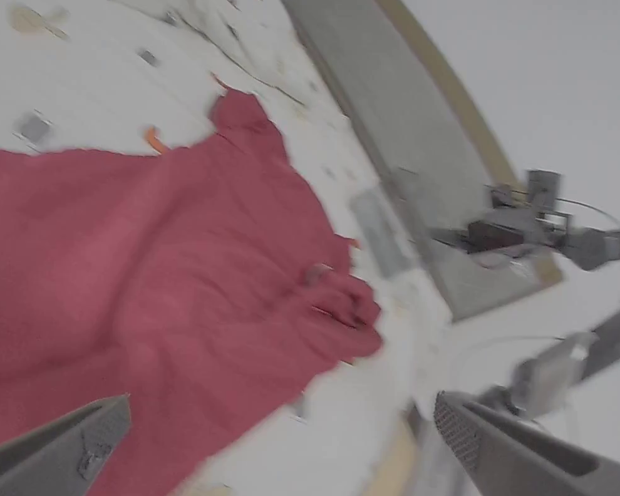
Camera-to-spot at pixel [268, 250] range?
43.3 cm
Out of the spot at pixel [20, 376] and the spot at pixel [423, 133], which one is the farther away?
The spot at pixel [423, 133]
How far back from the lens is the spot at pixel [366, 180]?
99.4 cm
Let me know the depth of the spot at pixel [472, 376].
79.5 cm
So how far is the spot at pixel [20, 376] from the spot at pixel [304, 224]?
43.7 cm
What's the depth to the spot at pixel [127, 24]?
39.4 cm
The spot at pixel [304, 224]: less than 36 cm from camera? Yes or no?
No
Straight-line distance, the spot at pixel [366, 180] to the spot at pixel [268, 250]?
64.3 cm
